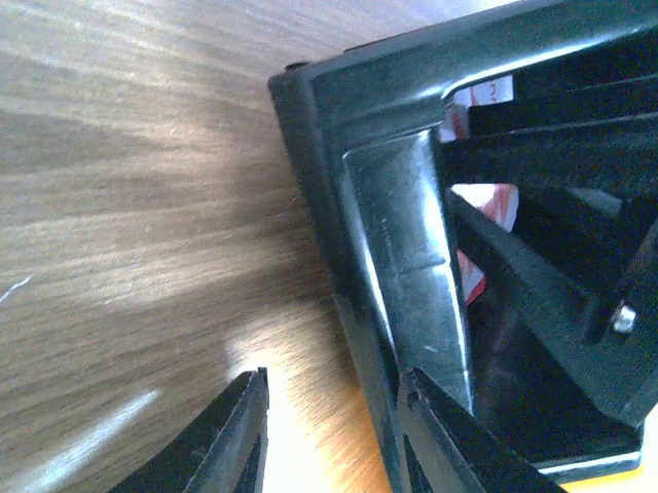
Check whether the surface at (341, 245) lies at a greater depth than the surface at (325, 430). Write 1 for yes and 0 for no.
0

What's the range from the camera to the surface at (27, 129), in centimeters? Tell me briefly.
Approximately 6.3 cm.

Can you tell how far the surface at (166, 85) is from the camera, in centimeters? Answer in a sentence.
The surface at (166, 85) sits about 8.0 cm away.

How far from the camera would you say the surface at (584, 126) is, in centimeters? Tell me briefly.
8.2 cm.

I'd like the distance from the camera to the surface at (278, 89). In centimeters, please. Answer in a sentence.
I'd estimate 6.6 cm.

